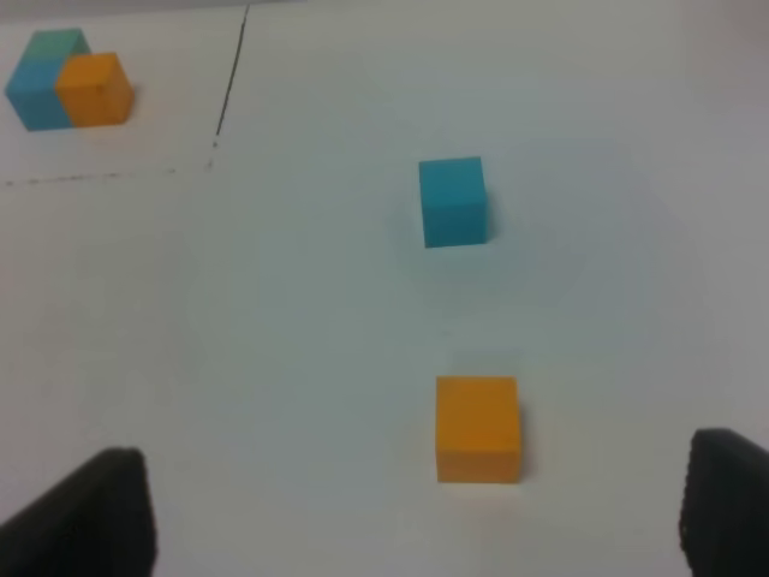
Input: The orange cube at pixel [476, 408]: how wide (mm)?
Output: 39mm
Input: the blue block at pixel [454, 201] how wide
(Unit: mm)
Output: 39mm
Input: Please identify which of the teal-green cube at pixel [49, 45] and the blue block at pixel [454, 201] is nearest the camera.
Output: the blue block
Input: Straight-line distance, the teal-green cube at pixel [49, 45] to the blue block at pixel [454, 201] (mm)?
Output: 353mm
